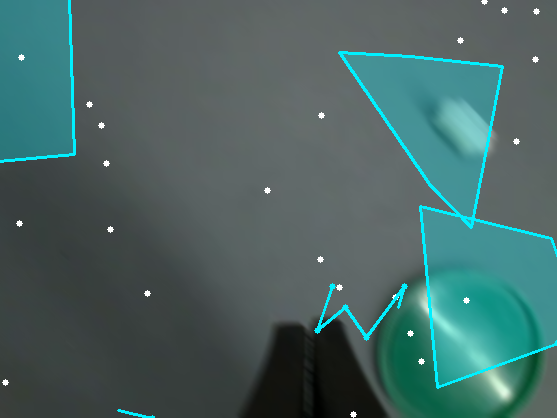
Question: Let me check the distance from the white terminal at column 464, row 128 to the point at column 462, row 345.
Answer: 114 millimeters.

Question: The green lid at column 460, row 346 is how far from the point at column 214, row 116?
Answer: 178 millimeters.

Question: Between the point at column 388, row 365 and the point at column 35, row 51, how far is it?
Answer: 244 millimeters.

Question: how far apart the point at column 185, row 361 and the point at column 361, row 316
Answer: 97 millimeters.

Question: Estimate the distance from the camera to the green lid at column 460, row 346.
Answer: 295 millimeters.

